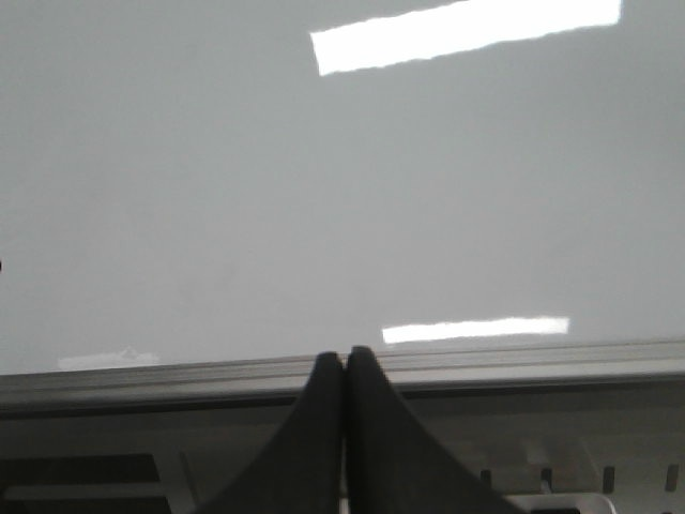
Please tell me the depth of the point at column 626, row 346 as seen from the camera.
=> Approximately 0.276 metres
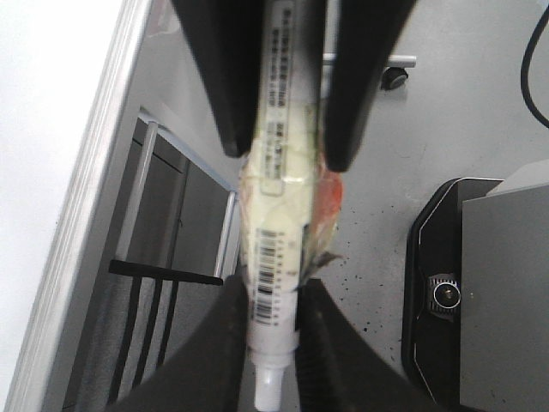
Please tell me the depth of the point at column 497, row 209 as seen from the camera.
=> Approximately 0.702 metres
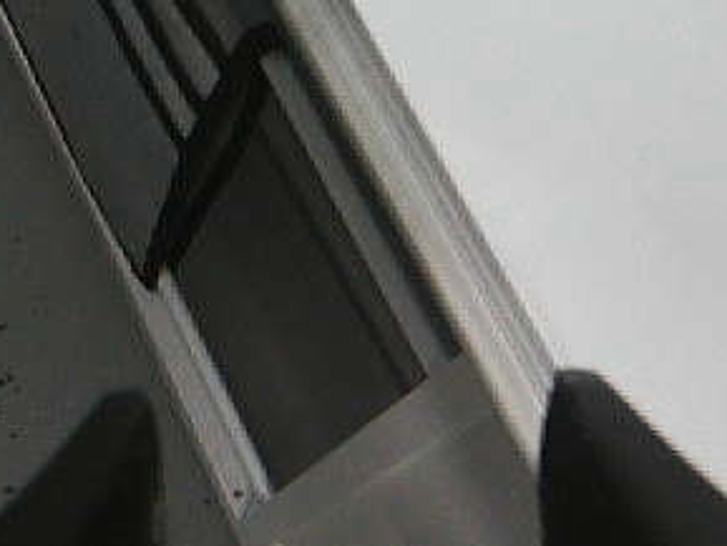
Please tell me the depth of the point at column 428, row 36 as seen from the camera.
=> Approximately 0.321 metres
